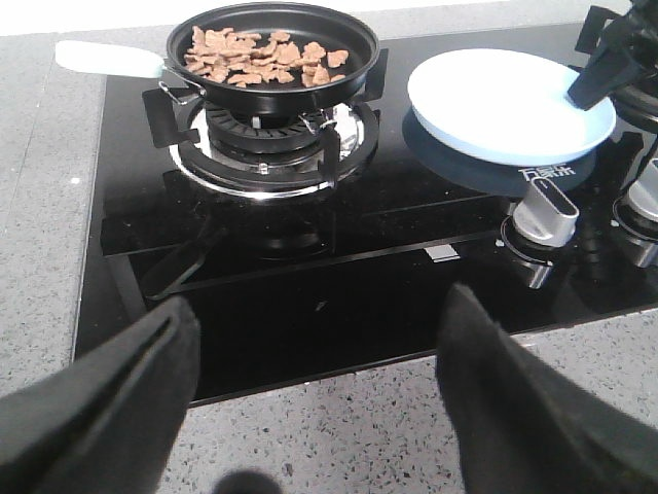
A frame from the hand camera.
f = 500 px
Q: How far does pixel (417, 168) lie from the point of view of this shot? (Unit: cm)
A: 42.6 centimeters
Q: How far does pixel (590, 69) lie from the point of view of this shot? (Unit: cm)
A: 45.6 centimeters
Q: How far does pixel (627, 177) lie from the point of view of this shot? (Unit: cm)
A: 42.0 centimeters
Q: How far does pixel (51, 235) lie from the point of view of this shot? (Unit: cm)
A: 36.4 centimeters
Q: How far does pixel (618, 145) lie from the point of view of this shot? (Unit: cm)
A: 45.2 centimeters
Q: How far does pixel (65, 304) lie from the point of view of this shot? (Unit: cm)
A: 32.1 centimeters
